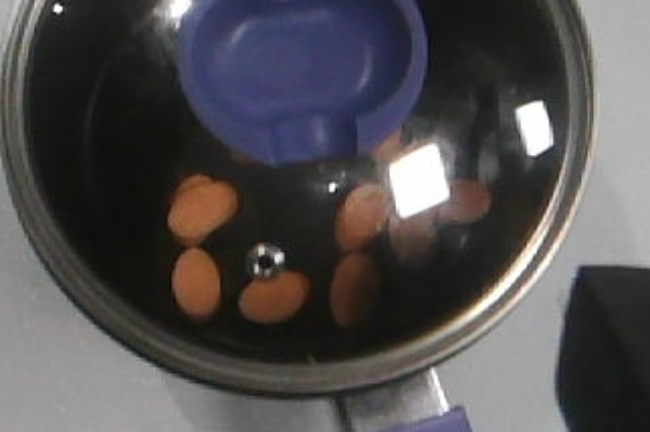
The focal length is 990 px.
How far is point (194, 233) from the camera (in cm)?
27.6
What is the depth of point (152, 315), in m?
0.275
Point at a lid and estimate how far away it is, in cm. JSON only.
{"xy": [295, 101], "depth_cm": 24.2}
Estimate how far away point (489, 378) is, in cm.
35.0
